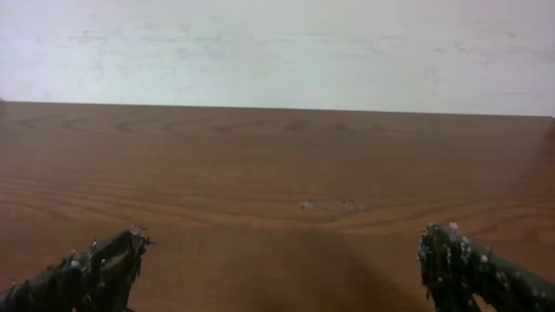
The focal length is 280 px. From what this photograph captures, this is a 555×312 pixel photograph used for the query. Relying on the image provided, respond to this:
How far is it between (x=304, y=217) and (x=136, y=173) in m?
0.254

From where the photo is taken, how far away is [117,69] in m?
0.592

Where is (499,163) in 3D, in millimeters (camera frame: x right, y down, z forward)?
(356, 14, 443)

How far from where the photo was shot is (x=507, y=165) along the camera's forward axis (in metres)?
0.436

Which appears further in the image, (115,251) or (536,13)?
(536,13)

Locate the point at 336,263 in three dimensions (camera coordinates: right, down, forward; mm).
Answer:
(62, 111, 287)

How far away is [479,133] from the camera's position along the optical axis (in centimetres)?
52.4

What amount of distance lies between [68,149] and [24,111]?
245 mm

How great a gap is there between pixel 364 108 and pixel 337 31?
17.0cm

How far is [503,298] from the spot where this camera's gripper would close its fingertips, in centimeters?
6.1

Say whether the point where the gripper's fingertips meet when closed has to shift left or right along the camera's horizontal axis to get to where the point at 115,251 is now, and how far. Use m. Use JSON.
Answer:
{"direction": "left", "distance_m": 0.046}

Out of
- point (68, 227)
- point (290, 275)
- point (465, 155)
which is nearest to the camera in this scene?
point (290, 275)

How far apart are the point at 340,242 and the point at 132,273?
0.254 m

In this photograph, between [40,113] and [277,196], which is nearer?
[277,196]

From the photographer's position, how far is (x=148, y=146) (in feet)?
1.574

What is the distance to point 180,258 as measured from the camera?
28.9 centimetres

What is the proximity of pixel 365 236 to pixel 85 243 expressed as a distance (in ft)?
1.013

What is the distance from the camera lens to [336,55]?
55.1cm

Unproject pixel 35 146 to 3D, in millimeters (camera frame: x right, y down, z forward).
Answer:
(-406, -13, 474)

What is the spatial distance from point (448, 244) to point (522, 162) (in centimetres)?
50.3

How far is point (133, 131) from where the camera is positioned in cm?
52.5

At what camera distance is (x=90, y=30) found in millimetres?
554

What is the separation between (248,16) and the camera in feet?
1.724

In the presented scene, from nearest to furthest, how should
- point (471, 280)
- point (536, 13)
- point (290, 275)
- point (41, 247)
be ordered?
point (471, 280), point (290, 275), point (41, 247), point (536, 13)

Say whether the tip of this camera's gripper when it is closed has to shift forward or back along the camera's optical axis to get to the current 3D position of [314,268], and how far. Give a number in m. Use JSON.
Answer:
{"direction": "forward", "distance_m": 0.186}

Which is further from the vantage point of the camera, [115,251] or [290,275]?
[290,275]

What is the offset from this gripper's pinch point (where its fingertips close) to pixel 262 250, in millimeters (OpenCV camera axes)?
(-13, 67, 204)
